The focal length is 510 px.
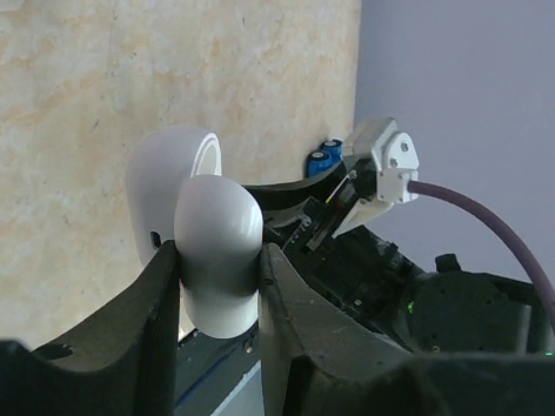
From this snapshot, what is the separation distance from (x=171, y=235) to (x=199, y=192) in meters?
0.025

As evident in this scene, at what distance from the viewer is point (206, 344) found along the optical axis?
1.782 feet

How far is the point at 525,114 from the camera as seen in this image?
2.639 feet

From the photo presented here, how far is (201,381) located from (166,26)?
1.196ft

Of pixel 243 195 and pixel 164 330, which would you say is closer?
pixel 164 330

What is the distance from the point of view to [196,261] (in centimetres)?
13.0

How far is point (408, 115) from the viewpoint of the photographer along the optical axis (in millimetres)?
882

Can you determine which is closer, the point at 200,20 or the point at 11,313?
the point at 11,313

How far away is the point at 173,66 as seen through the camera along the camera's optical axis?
416 mm

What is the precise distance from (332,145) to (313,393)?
70.4cm

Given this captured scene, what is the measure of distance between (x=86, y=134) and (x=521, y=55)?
68.1 centimetres

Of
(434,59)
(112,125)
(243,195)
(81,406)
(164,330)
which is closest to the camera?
(81,406)

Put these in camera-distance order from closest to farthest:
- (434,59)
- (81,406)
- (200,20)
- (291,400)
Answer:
(81,406) → (291,400) → (200,20) → (434,59)

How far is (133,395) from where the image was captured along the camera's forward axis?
0.063m

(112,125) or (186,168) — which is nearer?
(186,168)

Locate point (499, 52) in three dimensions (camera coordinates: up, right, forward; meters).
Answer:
(0.234, 0.330, 0.791)

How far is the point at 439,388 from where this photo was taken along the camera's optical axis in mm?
35

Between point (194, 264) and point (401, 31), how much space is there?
0.803 metres

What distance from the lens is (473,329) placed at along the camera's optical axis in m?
0.310

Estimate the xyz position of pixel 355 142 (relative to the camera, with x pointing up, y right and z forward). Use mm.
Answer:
(42, 49, 333)

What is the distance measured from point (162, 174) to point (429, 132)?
0.799 metres

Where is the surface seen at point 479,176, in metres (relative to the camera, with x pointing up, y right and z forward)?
(0.052, 0.325, 0.865)

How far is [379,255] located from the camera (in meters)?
0.381
